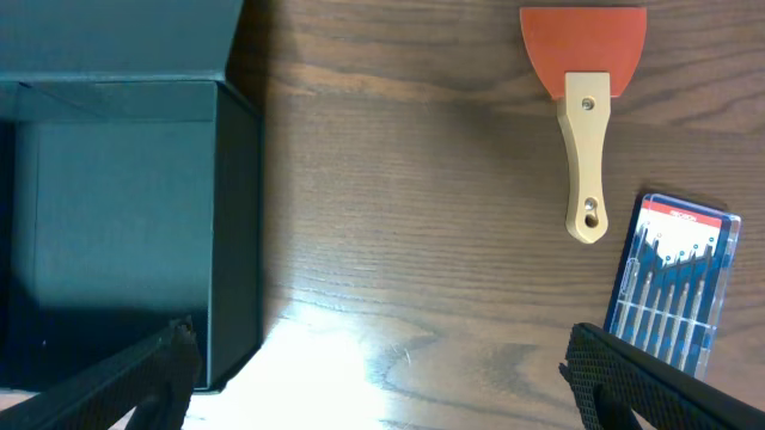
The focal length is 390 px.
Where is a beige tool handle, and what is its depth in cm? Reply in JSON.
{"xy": [586, 103], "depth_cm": 29.0}
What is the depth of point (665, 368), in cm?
7.1
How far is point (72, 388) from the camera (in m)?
0.06
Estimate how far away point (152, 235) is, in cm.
29.8
